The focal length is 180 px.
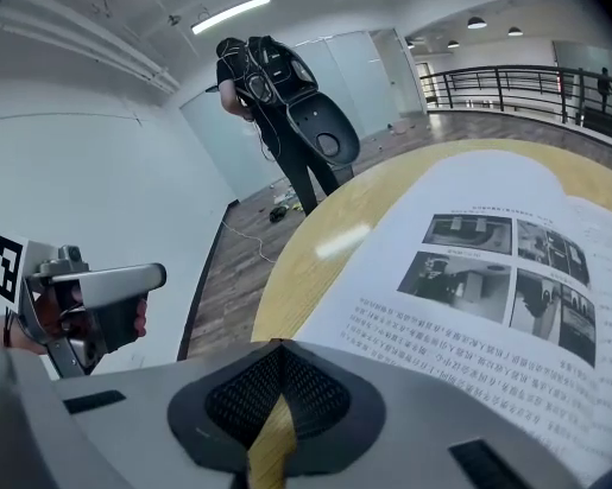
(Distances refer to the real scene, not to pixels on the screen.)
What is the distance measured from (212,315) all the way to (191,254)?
0.82 meters

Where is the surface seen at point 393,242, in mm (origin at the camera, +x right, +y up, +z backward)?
(88, 2, -175)

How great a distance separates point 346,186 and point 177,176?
2726 mm

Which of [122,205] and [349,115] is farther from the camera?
[349,115]

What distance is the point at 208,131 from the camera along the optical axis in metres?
2.88

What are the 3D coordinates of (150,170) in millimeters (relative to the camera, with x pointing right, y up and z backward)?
(-1762, 897, -1563)

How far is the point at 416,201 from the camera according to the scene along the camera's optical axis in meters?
0.21

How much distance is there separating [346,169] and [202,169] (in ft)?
9.08

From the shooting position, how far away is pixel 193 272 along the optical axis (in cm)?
165.0

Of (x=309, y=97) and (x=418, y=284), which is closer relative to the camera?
(x=418, y=284)

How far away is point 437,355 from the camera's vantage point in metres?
0.09

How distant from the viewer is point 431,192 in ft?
0.69

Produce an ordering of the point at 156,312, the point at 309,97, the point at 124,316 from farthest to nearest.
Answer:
the point at 156,312 → the point at 309,97 → the point at 124,316

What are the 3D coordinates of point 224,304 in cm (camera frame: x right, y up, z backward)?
(-68.0, -50.4, -136.2)

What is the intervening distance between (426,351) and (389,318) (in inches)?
1.36

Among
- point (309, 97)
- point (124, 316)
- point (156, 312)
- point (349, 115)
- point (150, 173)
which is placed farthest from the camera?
point (349, 115)

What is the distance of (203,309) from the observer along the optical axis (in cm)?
141.2

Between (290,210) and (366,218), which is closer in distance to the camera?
(366,218)

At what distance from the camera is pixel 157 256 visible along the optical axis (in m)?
1.27

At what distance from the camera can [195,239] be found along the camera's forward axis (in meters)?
1.95

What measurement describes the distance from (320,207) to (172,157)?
299.4 cm

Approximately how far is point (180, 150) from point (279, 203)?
2028 millimetres

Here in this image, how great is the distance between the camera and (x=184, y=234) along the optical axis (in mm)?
1781
